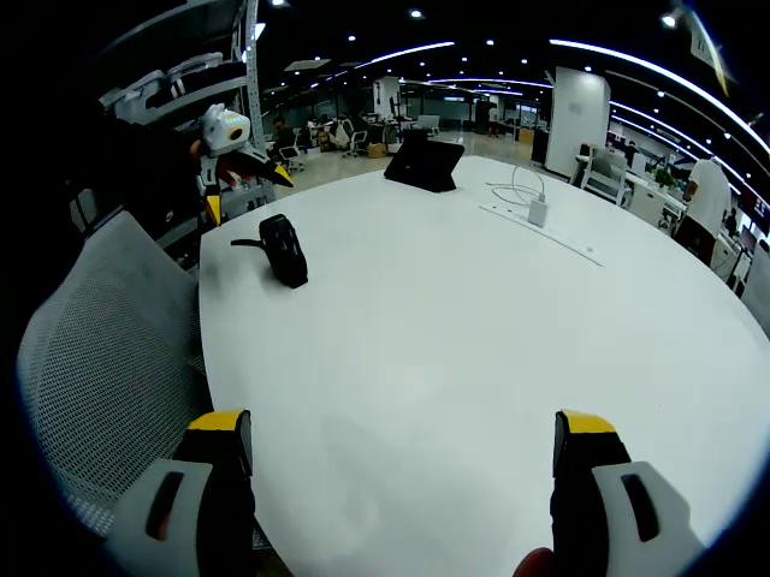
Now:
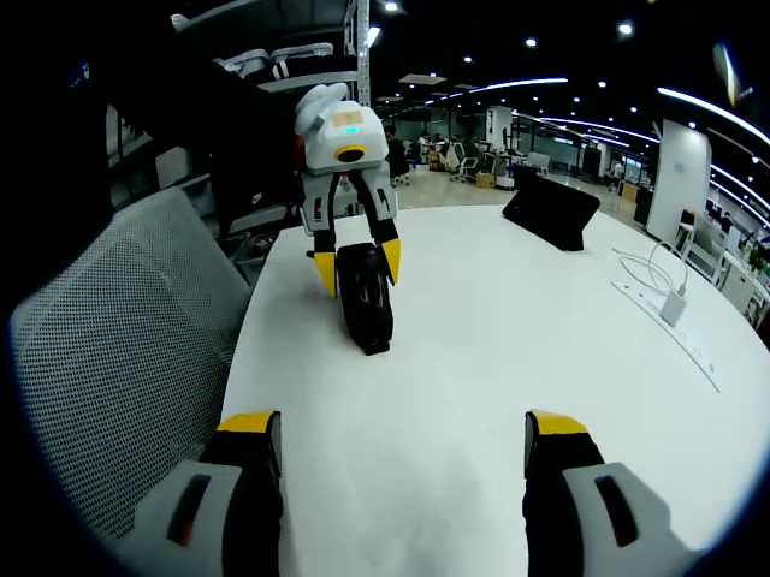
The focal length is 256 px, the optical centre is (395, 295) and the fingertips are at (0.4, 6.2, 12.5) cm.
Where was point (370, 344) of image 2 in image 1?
[293, 281]
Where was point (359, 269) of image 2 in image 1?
[277, 229]
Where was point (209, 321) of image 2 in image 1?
[173, 326]
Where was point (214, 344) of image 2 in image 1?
[180, 349]
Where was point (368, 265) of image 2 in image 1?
[282, 226]
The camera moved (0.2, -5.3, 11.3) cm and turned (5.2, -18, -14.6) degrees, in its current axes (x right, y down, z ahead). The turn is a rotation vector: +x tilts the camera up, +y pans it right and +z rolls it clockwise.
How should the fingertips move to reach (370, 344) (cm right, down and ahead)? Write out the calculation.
Match in image 1: (293, 281)
Lens distortion: small
Corrected for the turn = (293, 281) rotated by (-5.2, 18, 14.6) degrees = (381, 291)
Disparity in y = 291 − 344 = -53 px
Pixels from centre = 291 − 295 = -4 px
Depth = (focal length × move down − pixels from centre × move ahead) ÷ disparity = (256 × (-5.3) − (-4) × 11.3) ÷ (-53) = (-1356.8 − (-45.2)) ÷ (-53) = -1311.6 ÷ (-53) = 24.7 cm
Right of the camera = (x − centre x) × depth ÷ focal length = (370 − 395) × 24.7 ÷ 256 = -2.4 cm
Down from the camera = (y − centre y) × depth ÷ focal length = (344 − 295) × 24.7 ÷ 256 = 4.7 cm
From the fingertips = (right, down, depth) − fingertips = (-2.4, 4.7, 24.7) − (0.4, 6.2, 12.5) = (-2.8, -1.5, 12.2) cm
Would closing now pinch that exact spot? no
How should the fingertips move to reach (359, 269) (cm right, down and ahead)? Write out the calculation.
Match in image 1: (277, 229)
Lens distortion: too large to triangulate
Depth by eye ≈ 22.6 cm
Right of the camera = (x − centre x) × depth ÷ focal length = (359 − 395) × 22.6 ÷ 256 = -3.2 cm
Down from the camera = (y − centre y) × depth ÷ focal length = (269 − 295) × 22.6 ÷ 256 = -2.3 cm
From the fingertips = (right, down, depth) − fingertips = (-3.2, -2.3, 22.6) − (0.4, 6.2, 12.5) = (-3.6, -8.5, 10.1) cm
Would closing now pinch that exact spot? no
